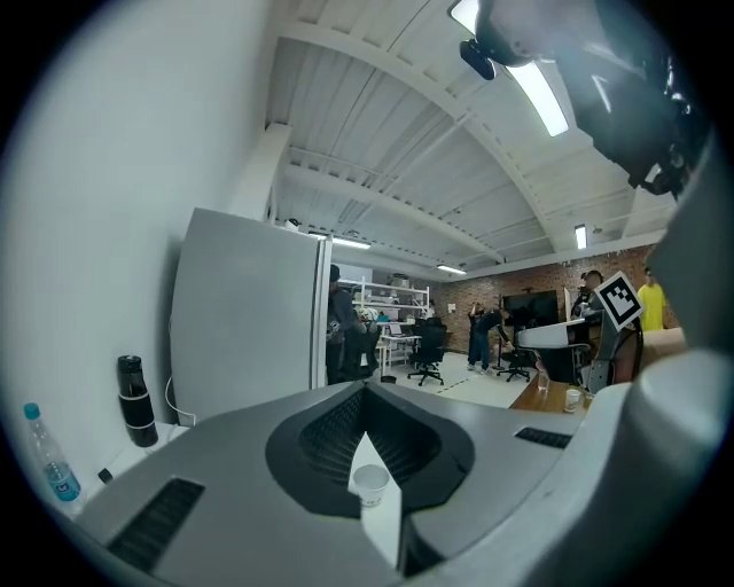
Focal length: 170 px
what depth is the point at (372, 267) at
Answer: Roughly 4.49 m from the viewpoint.
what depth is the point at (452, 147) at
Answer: Roughly 1.43 m from the viewpoint.
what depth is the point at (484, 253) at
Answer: Roughly 3.69 m from the viewpoint.
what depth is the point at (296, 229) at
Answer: Roughly 0.84 m from the viewpoint.
